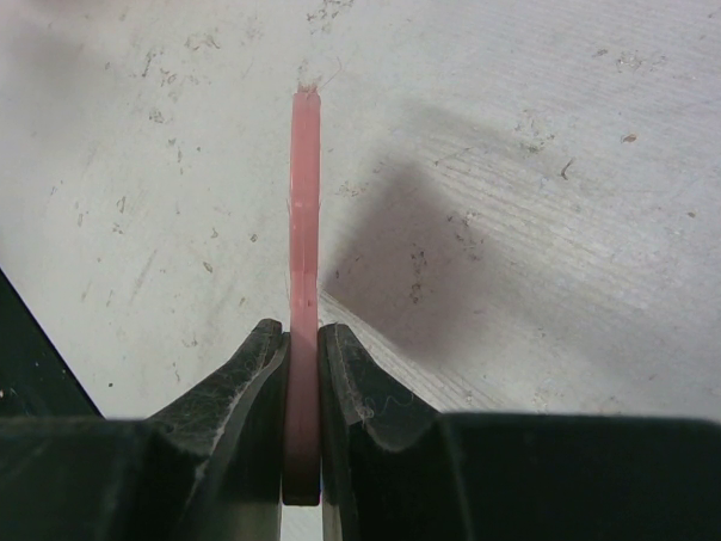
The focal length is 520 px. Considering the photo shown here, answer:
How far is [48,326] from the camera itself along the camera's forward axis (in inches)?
17.80

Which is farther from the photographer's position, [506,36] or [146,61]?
[146,61]

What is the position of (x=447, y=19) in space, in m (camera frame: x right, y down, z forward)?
(0.048, -0.141, 0.297)

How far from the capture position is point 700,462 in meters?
0.033

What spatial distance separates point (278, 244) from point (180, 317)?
100 millimetres

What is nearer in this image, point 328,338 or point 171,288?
point 328,338

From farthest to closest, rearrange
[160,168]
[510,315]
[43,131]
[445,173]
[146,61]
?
[43,131] → [146,61] → [160,168] → [445,173] → [510,315]

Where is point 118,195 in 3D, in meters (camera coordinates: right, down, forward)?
(-0.206, -0.064, 0.424)

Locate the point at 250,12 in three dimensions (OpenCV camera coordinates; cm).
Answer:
(-8.2, -19.1, 37.5)

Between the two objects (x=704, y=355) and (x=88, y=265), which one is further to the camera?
(x=88, y=265)

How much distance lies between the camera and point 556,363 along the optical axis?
0.807 ft

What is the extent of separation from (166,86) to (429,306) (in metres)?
0.291

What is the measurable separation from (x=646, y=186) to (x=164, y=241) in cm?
31.5

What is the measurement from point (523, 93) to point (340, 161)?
109 millimetres

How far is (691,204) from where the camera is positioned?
230 mm

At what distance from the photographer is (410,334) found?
0.927ft

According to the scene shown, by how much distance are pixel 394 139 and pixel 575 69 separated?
0.097 m

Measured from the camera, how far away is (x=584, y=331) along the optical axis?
24.3 centimetres

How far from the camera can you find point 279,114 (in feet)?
1.140

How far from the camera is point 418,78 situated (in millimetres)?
301

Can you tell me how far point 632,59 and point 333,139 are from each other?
16.1cm

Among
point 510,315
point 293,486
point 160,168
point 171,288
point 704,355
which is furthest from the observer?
point 160,168

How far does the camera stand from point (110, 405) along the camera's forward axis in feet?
1.295
